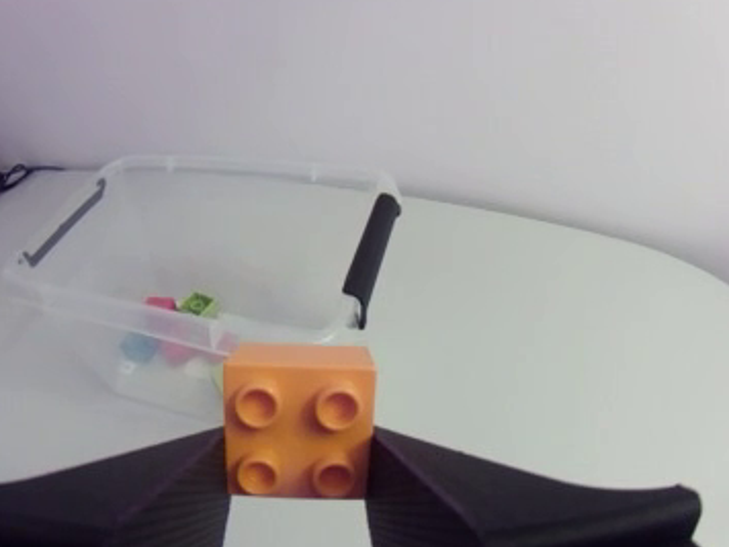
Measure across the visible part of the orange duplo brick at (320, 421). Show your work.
Physical size ≈ 3.1 cm
Edge pixels: (225, 419), (374, 423)
Size in pixels = √((374 − 225)² + (423 − 419)²) = 149 px
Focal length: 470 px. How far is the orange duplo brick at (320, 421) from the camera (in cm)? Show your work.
Depth = focal length × physical size ÷ size in pixels = 470 × 3.1 ÷ 149 = 9.8 cm
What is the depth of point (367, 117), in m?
0.571
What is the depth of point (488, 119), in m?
0.512
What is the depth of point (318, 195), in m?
0.393
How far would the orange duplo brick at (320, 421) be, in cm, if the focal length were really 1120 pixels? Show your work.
Depth = focal length × physical size ÷ size in pixels = 1120 × 3.1 ÷ 149 = 23.3 cm
